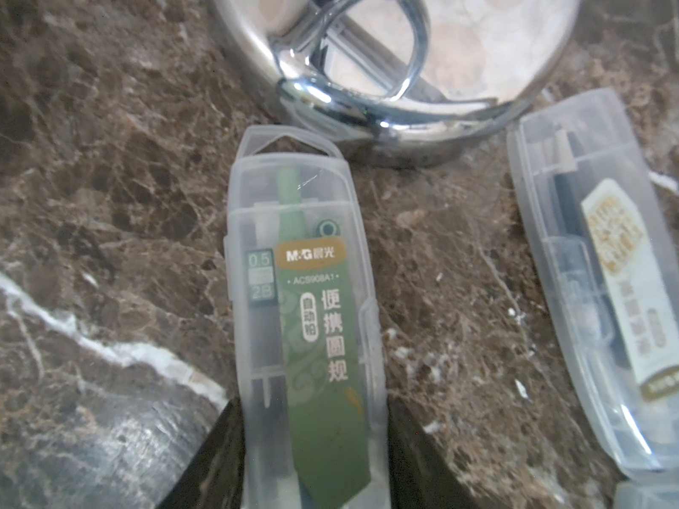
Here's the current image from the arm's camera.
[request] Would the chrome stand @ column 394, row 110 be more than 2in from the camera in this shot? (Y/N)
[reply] Y
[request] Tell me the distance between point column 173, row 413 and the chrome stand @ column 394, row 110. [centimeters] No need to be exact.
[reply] 12cm
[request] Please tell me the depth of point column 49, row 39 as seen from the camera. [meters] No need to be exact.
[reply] 0.09m
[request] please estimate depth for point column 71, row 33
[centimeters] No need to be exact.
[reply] 9cm
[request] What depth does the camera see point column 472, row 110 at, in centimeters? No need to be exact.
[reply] 10cm
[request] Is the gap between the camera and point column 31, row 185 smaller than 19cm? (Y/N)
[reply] Y
